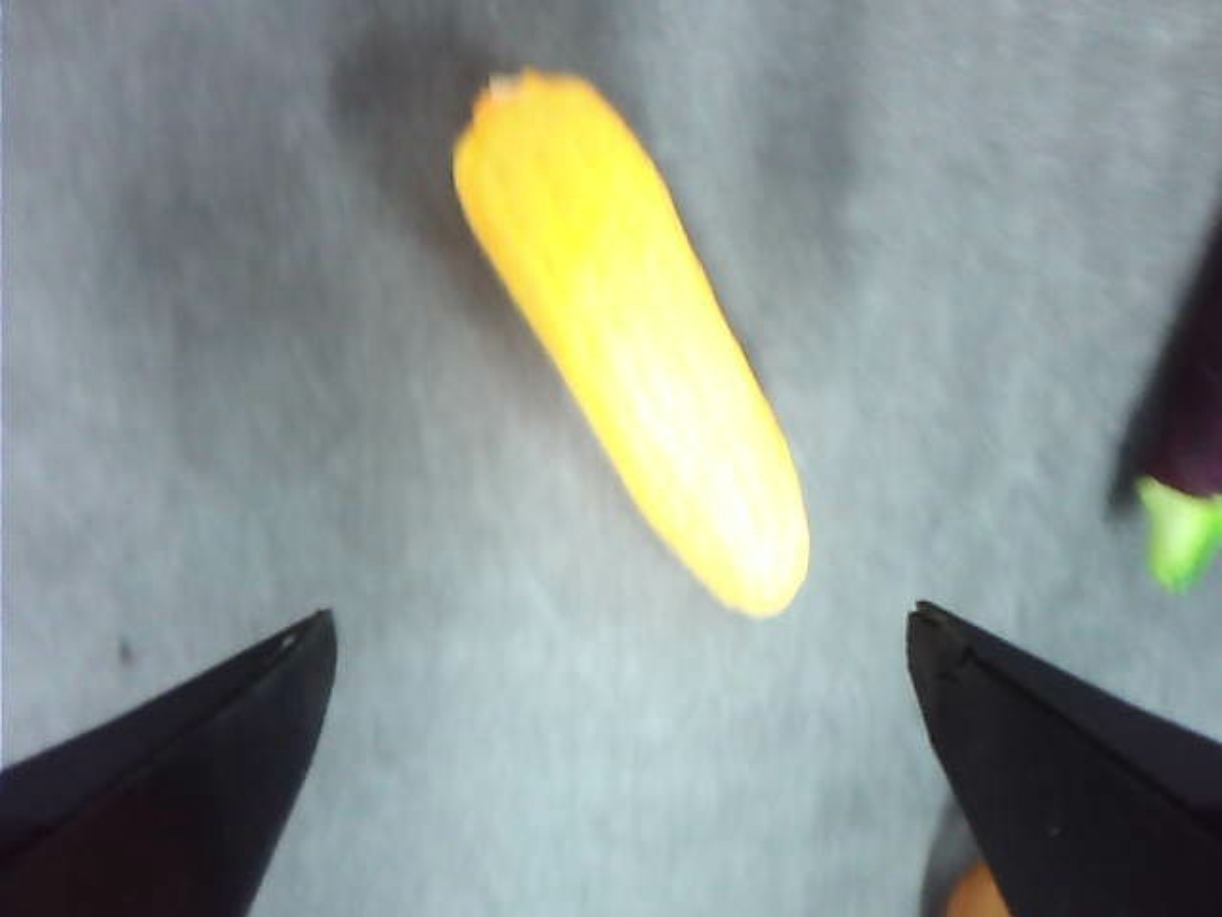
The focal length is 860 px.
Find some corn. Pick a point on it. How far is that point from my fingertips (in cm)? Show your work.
Where the fingertips would meet: at (624, 634), depth ≈ 13.3 cm
Corn: at (631, 333), depth ≈ 18.6 cm
Forward = object depth − fingertip depth = 18.6 − 13.3 = 5.3 cm
Right of the fingertips ≈ 0.1 cm
Down from the fingertips ≈ -5.4 cm
Distance = √(forward² + right² + down²) = √(5.3² + 0.1² + (-5.4)²) = 7.6 cm
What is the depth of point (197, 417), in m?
0.204
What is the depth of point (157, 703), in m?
0.099
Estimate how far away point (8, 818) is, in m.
0.073
